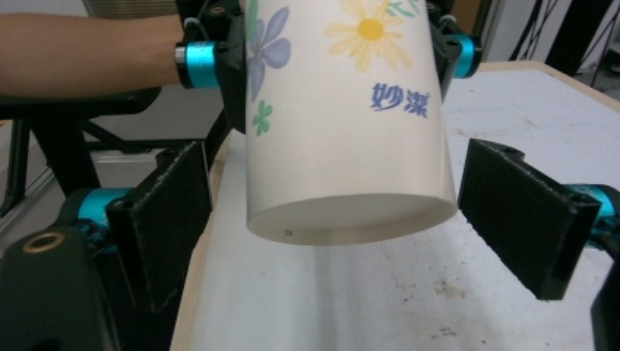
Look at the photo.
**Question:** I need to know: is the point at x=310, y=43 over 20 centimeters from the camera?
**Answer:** No

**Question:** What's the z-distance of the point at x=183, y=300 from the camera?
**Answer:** 22.4 centimeters

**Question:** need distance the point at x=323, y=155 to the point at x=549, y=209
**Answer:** 5.4 centimeters

